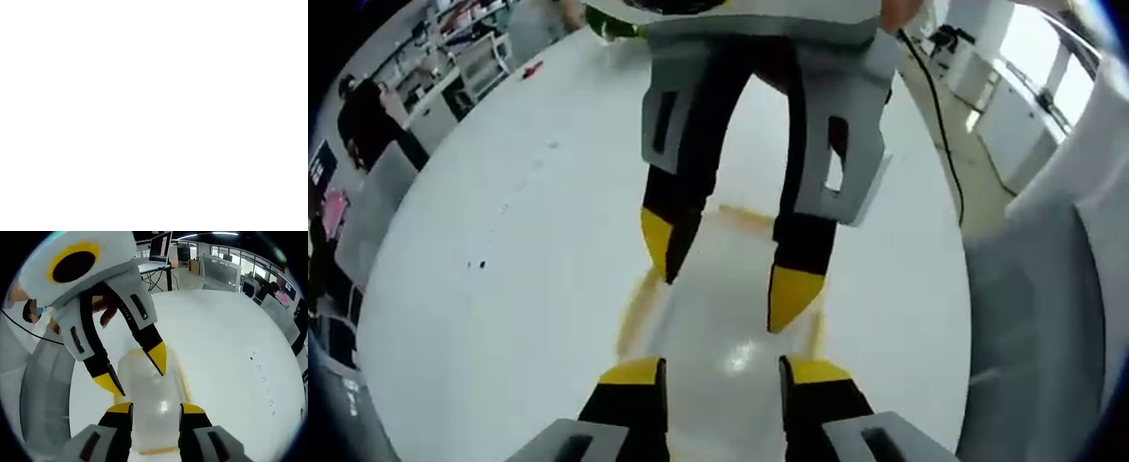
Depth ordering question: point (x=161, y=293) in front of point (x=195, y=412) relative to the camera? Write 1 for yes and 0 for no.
0
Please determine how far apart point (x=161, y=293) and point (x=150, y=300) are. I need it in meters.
~0.479 m
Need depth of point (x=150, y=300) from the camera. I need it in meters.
~0.093 m
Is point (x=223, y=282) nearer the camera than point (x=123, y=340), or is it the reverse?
Point (x=123, y=340)
